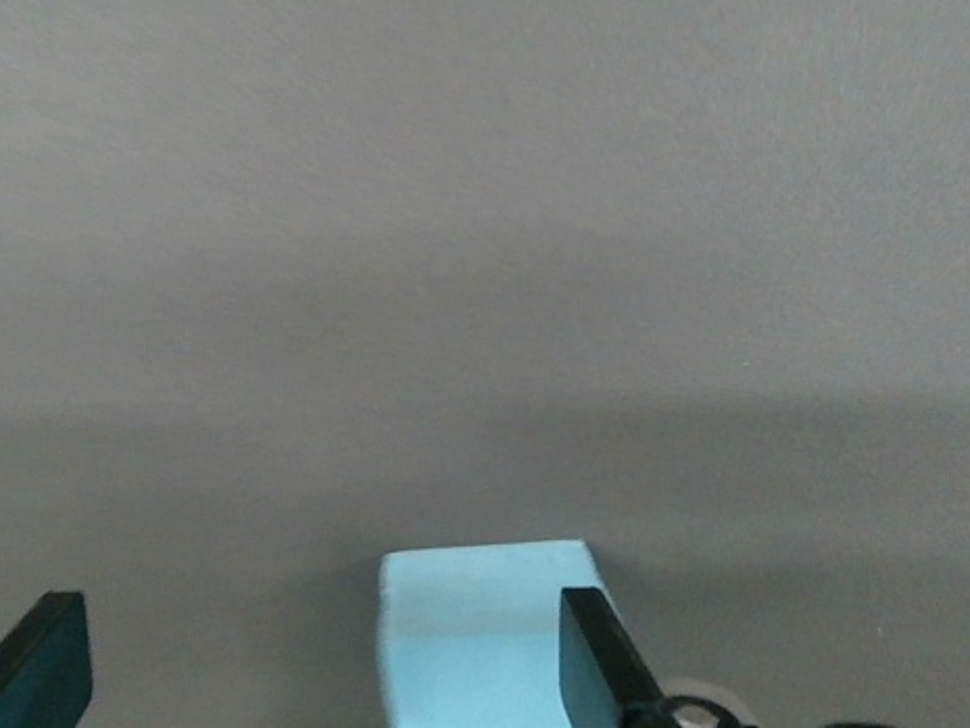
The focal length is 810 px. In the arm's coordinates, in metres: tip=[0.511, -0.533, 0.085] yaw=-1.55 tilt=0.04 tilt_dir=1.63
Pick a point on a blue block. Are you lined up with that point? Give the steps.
Blue block: at (480, 691)
Spot straight below the gripper: (359, 503)
Error right in the picture ≈ 0.035 m
Error up in the picture ≈ -0.042 m
Picture right, in the arm's axes = (cos(yaw), sin(yaw)) = (cos(-1.55), sin(-1.55)) = (0.021, -1.000)
Picture up, in the arm's axes = (-sin(yaw), cos(yaw)) = (1.000, 0.021)
Move = error right × picture right + error up × picture up = 0.035 × (0.021, -1.000) + (-0.042) × (1.000, 0.021) = (-0.041, -0.036) m
New position = tip + move = (0.511, -0.533) + (-0.041, -0.036) = (0.470, -0.569) m
Length of the move = √((-0.041)² + (-0.036)²) = 0.055 m
Lined up (within 0.02 m)? 0.055 ≥ 0.02, so no
